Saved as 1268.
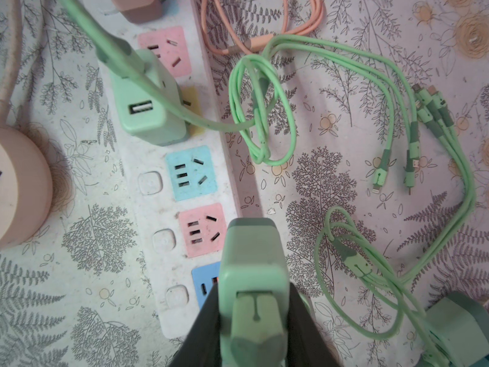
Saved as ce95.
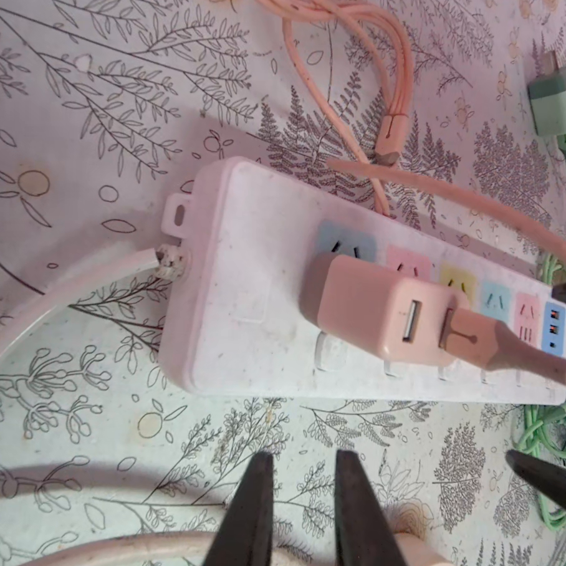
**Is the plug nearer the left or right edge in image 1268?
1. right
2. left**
2.

